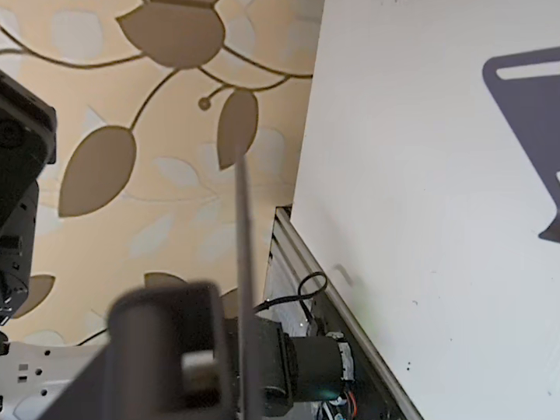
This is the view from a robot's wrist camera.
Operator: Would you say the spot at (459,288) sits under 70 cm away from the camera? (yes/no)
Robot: yes
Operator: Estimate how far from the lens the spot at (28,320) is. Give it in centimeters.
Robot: 77.6 cm
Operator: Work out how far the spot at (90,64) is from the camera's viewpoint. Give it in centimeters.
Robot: 67.4 cm
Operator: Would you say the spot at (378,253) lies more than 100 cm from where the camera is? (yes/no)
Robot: no
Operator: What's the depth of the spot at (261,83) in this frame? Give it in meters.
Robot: 0.746 m
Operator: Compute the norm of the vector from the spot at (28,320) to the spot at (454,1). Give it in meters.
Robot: 0.707 m
